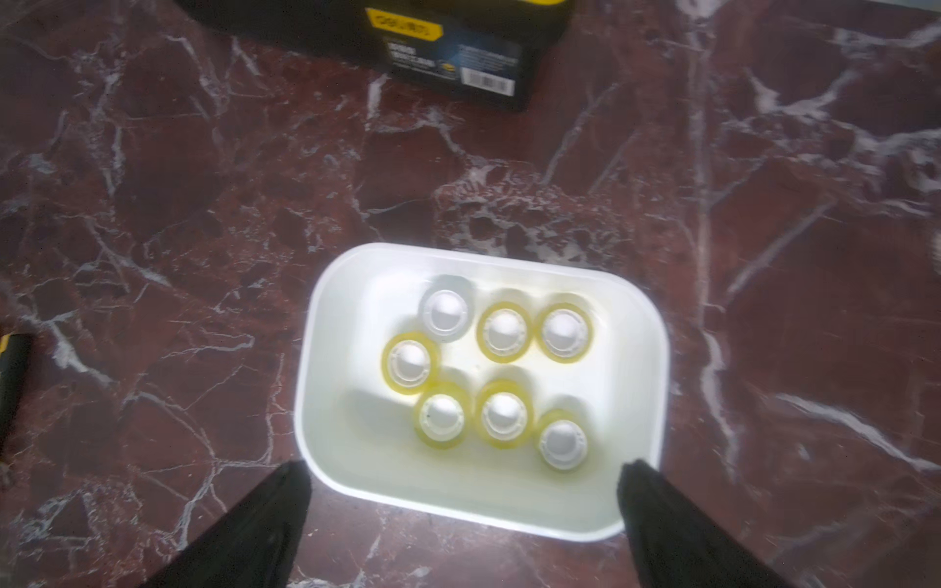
Operator: Estimate the distance from the fingertips to the yellowish roll at pixel (x=409, y=354).
a) 43.7 cm
b) 9.5 cm
c) 20.4 cm
Robot: c)
